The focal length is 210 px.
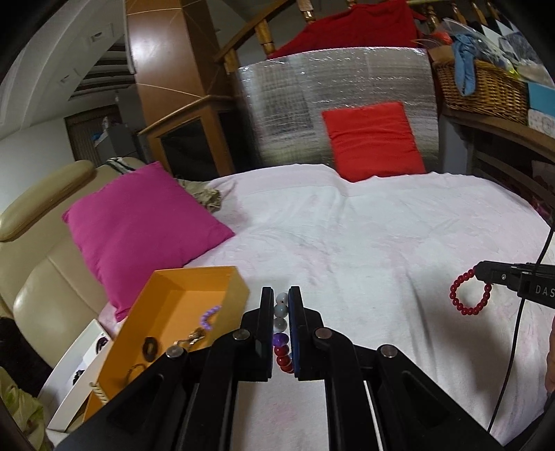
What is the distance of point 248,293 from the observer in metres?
0.349

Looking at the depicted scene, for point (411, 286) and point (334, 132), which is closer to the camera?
point (411, 286)

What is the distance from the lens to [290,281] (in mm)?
363

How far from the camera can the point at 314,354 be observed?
0.071 metres

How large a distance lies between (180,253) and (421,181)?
74.8 centimetres

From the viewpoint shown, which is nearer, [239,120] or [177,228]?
[177,228]

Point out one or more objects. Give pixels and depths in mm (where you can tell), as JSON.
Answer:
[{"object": "orange box", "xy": [194, 277], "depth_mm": 366}, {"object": "red bracelet", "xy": [468, 293]}]

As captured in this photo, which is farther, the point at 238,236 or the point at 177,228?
the point at 238,236

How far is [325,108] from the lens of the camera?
2.857 ft

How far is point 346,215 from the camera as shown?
19.96 inches

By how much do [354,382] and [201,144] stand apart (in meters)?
1.033

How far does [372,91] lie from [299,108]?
0.375 meters

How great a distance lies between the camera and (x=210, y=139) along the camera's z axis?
2.816ft

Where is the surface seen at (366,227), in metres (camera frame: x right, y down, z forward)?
(0.196, -0.023, 0.437)

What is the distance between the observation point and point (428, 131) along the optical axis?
78.0cm

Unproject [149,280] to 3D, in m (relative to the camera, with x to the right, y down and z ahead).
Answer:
(-0.250, 0.083, 0.359)

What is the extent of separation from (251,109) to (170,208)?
73.1 centimetres

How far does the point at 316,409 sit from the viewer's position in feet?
0.588
